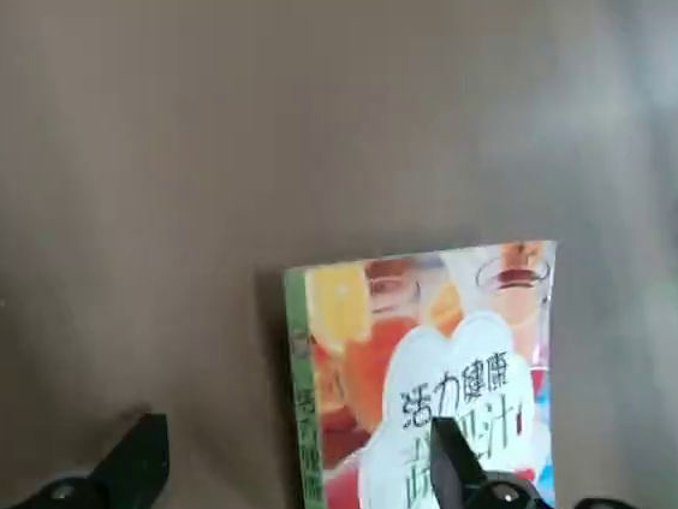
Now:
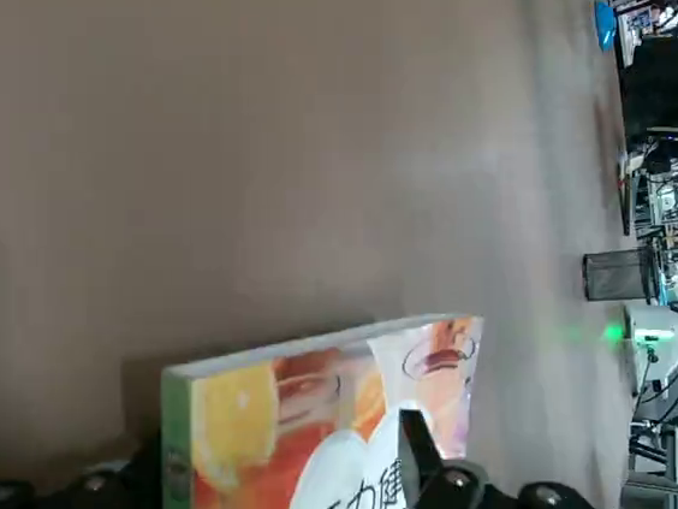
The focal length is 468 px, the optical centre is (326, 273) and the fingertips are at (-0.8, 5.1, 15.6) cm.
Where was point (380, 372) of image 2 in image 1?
[454, 282]
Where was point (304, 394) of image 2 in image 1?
[390, 292]
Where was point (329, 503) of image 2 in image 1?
[418, 383]
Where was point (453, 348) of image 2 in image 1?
[526, 268]
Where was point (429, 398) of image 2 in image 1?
[506, 312]
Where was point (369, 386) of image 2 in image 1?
[445, 294]
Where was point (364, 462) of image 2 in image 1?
[447, 356]
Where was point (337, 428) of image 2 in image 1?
[420, 324]
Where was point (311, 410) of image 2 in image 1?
[397, 306]
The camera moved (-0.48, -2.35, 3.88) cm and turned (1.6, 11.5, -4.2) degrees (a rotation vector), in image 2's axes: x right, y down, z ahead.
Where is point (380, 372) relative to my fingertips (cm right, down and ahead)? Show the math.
In image 1: (454, 282)
Lens distortion: small
Without the rotation = (454, 282) rotated by (-1.6, -11.5, 4.2) degrees = (356, 300)
Shift in y = 300 - 372 = -72 px
Pixels from centre = 300 - 273 = 27 px
Depth = (focal length * move down - pixels from centre * move ahead) / shift = (468 * (-2.35) - 27 * 3.88) / (-72) = (-1099.8 - 104.76) / (-72) = -1204.56 / (-72) = 16.7 cm
Right of the camera = (x - centre x) * depth / focal length = (380 - 326) * 16.7 / 468 = 1.9 cm
Down from the camera = (y - centre y) * depth / focal length = (372 - 273) * 16.7 / 468 = 3.5 cm
From the fingertips = (right, down, depth) - fingertips = (1.9, 3.5, 16.7) - (-0.8, 5.1, 15.6) = (2.7, -1.6, 1.1) cm
Is that point where the fingertips would close? maybe
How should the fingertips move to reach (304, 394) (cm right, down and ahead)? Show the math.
In image 1: (390, 292)
Lens distortion: small
Without the rotation = (390, 292) rotated by (-1.6, -11.5, 4.2) degrees = (294, 306)
Shift in y = 306 - 394 = -88 px
Pixels from centre = 306 - 273 = 33 px
Depth = (focal length * move down - pixels from centre * move ahead) / shift = (468 * (-2.35) - 33 * 3.88) / (-88) = (-1099.8 - 128.04) / (-88) = -1227.84 / (-88) = 14.0 cm
Right of the camera = (x - centre x) * depth / focal length = (304 - 326) * 14.0 / 468 = -0.7 cm
Down from the camera = (y - centre y) * depth / focal length = (394 - 273) * 14.0 / 468 = 3.6 cm
From the fingertips = (right, down, depth) - fingertips = (-0.7, 3.6, 14.0) - (-0.8, 5.1, 15.6) = (0.1, -1.5, -1.6) cm
Is that point where the fingertips would close? maybe
